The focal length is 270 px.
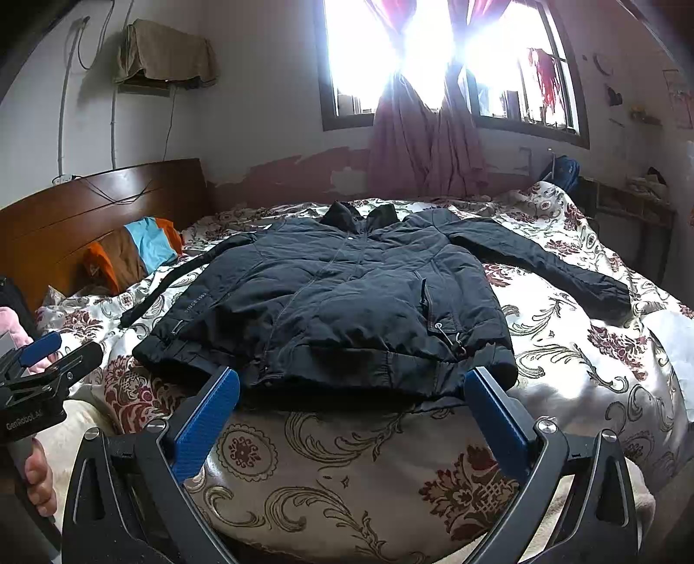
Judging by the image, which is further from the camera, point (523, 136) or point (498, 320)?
point (523, 136)

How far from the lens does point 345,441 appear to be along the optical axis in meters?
0.232

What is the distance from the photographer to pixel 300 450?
22.7cm

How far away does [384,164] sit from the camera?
1.343 m

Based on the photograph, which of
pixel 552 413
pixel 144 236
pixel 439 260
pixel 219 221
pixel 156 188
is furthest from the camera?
pixel 219 221

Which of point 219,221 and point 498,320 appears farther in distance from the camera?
point 219,221

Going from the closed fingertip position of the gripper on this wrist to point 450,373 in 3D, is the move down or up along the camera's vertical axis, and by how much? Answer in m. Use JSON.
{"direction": "down", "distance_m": 0.037}

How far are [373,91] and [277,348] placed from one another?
62.03 inches

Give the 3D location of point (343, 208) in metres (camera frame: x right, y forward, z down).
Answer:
(-0.013, 0.763, -0.250)

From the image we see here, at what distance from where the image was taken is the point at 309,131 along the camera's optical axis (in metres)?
1.358

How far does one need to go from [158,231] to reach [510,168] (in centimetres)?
187.7

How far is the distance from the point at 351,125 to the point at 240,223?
0.834 m

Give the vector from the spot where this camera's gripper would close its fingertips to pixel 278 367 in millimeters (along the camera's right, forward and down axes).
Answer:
(-71, 123, 38)

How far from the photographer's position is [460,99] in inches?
42.95

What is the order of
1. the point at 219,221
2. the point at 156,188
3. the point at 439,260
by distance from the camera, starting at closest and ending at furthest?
the point at 439,260
the point at 156,188
the point at 219,221

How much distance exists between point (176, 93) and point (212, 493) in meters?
2.010

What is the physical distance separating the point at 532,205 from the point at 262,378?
1.373 m

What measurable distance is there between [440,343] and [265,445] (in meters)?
0.207

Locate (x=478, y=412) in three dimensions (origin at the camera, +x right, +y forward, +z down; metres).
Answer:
(0.051, 0.089, 0.047)

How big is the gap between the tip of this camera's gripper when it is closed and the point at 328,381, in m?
0.116

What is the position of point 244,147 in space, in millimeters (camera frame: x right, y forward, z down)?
(-665, 1435, -928)

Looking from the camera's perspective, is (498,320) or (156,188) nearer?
(498,320)

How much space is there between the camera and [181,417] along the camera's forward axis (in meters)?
0.070

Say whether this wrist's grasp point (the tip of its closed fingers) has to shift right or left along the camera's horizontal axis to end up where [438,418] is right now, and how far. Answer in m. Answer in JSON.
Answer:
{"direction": "right", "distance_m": 0.085}

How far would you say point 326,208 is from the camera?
1220 millimetres

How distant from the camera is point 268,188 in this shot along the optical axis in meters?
1.542

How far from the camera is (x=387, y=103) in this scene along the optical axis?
118.3 centimetres
